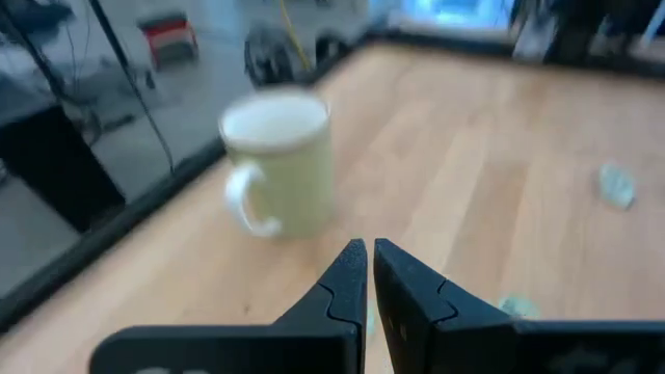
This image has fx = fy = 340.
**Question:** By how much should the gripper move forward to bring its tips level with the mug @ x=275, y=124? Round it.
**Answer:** 0.21 metres.

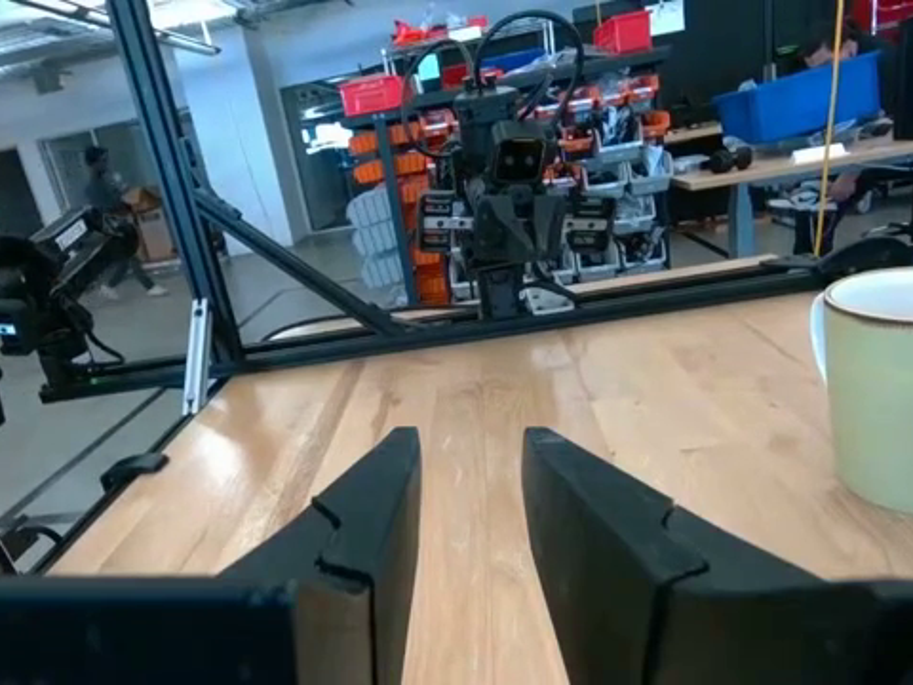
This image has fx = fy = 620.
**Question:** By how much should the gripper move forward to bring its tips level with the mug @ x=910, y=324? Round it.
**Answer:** 0.19 metres.

